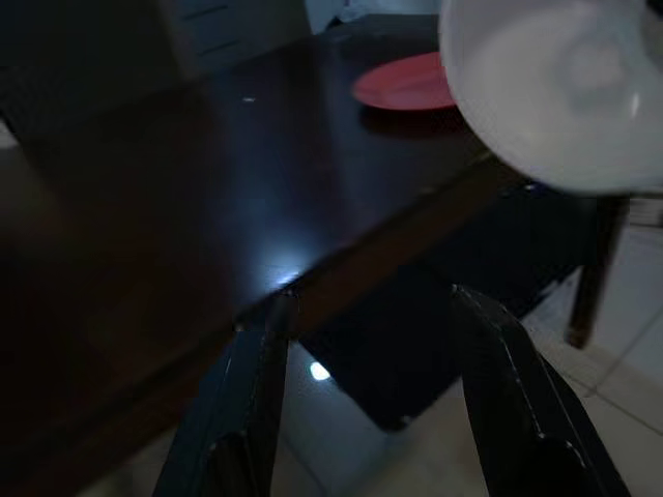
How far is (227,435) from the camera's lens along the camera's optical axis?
6.6 cm

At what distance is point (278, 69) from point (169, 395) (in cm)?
73.9

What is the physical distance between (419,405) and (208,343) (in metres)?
0.73

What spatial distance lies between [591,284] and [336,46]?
26.95 inches

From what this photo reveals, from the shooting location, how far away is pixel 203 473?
0.06 meters

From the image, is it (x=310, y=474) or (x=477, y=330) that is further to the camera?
(x=310, y=474)

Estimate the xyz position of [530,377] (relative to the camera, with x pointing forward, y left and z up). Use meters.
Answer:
(0.073, -0.034, -0.023)

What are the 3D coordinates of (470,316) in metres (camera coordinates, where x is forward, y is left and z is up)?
(0.095, -0.030, -0.016)

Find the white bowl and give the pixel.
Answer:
(550, 92)

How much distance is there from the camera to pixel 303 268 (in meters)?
0.29

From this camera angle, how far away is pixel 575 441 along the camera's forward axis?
0.07 m

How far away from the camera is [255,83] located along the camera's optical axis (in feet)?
2.75

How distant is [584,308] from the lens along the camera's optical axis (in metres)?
0.85

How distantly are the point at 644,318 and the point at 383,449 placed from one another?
0.65 metres

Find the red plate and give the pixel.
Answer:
(405,84)

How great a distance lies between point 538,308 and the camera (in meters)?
1.01

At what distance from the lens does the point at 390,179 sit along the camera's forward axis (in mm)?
360

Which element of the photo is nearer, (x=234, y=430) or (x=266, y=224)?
(x=234, y=430)

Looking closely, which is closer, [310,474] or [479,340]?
[479,340]
